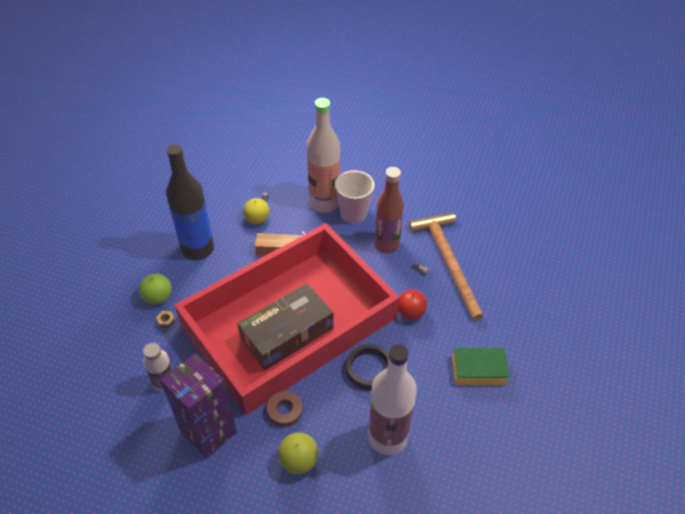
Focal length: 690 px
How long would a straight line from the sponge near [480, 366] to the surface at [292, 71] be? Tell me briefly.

The distance is about 1.11 meters.

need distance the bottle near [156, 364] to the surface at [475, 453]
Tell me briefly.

0.62 meters or so.

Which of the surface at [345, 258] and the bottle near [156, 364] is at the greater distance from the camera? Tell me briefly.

The surface at [345, 258] is further away.

